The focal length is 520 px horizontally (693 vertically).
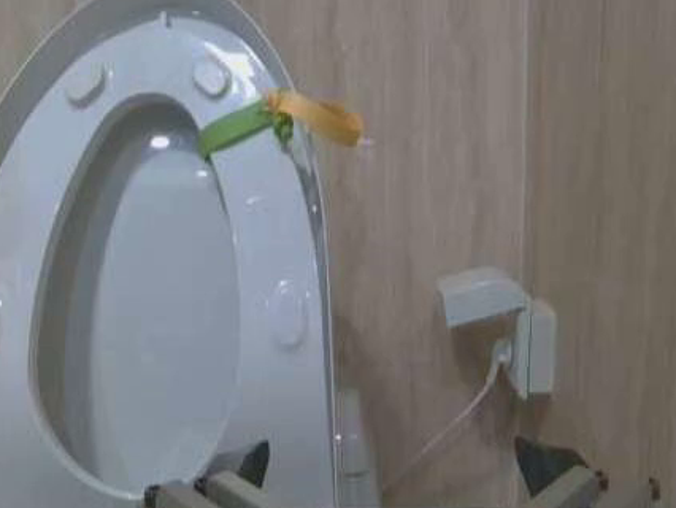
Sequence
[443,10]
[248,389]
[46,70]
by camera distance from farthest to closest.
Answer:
[443,10] → [46,70] → [248,389]

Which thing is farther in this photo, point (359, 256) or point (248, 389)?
point (359, 256)

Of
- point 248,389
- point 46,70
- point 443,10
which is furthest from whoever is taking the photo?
point 443,10

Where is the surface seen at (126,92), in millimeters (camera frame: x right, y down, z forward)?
(-223, -127, 568)

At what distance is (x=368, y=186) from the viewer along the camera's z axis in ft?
2.57

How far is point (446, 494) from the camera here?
31.10 inches

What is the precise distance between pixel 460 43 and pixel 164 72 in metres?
0.43

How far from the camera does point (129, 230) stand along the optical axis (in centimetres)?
56.8

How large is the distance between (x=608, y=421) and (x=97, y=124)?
623mm

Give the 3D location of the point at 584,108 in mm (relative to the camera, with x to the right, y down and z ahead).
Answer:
(315, -138, 640)

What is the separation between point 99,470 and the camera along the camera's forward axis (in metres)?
0.52

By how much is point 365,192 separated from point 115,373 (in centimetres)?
39.9

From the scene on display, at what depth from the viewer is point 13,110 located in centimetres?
56.2

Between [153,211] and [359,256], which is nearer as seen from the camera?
[153,211]

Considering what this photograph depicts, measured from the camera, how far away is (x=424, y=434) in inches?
31.17

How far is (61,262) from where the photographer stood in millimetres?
540

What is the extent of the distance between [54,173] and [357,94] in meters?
0.41

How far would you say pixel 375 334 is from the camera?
0.80 metres

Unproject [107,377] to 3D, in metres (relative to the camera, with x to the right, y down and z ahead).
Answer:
(-0.240, 0.097, 0.546)

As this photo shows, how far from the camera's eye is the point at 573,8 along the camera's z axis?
0.67 metres

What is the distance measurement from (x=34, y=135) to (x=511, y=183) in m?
0.61

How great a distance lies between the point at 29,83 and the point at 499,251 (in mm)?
626

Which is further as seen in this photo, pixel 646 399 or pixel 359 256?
pixel 359 256
